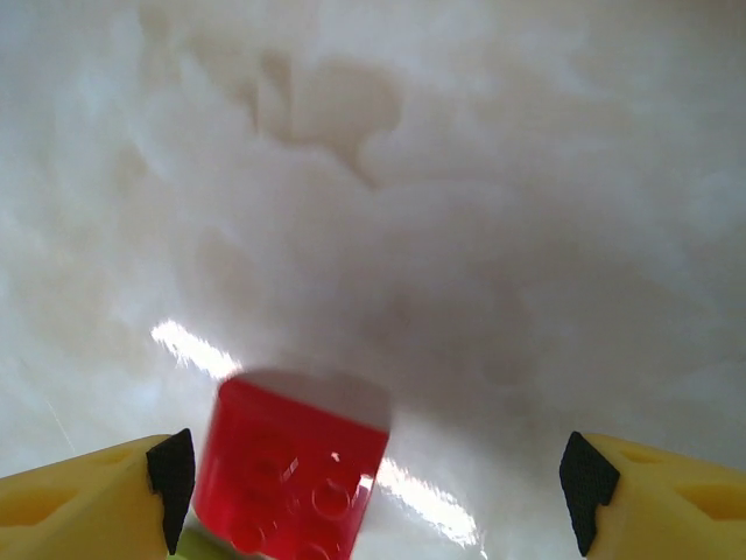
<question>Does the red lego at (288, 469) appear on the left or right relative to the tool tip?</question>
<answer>left</answer>
